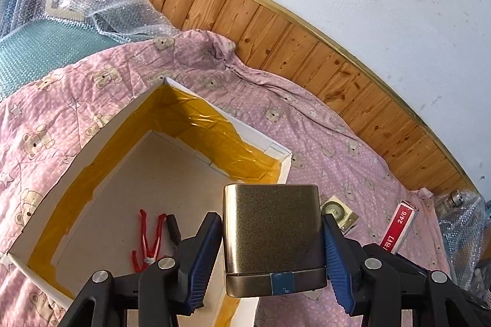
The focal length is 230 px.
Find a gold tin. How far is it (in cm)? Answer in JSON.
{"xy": [273, 234], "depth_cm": 10.4}
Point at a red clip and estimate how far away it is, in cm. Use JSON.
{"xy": [143, 228], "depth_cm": 27.6}
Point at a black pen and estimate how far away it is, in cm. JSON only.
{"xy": [173, 226], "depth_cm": 29.6}
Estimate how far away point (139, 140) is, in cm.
34.5
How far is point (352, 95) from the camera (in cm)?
64.3
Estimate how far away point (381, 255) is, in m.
0.139
